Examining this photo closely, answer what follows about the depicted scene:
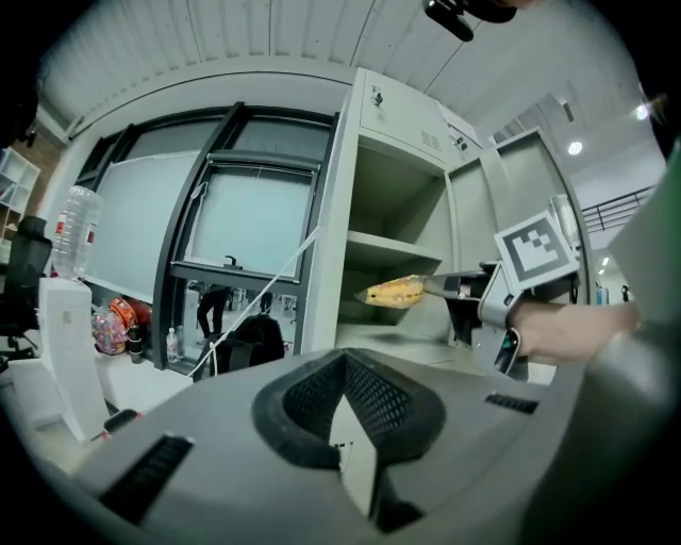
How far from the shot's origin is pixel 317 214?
0.972 meters

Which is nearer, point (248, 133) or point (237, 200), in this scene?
point (237, 200)

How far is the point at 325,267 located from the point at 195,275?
1008mm

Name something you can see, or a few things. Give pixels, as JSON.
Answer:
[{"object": "clear bottle", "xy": [76, 230]}]

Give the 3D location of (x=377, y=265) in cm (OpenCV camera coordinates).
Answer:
(12.6, -2.1, 56.9)

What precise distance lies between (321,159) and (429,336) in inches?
55.49

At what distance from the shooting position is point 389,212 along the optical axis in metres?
0.612

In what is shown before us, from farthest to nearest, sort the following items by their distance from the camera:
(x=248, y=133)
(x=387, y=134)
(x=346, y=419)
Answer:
1. (x=248, y=133)
2. (x=387, y=134)
3. (x=346, y=419)

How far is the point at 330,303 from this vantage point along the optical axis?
221 millimetres

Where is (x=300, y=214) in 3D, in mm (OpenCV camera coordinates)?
(-275, -376, 1008)

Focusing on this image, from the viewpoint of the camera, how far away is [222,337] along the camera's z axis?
489mm

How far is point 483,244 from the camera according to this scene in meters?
0.250

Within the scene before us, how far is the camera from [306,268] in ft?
3.002

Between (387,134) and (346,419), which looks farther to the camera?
(387,134)

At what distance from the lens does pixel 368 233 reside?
68.5cm

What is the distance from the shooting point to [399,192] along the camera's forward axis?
0.464 m

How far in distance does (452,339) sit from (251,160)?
137.3 cm

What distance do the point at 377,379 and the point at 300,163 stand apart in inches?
48.14
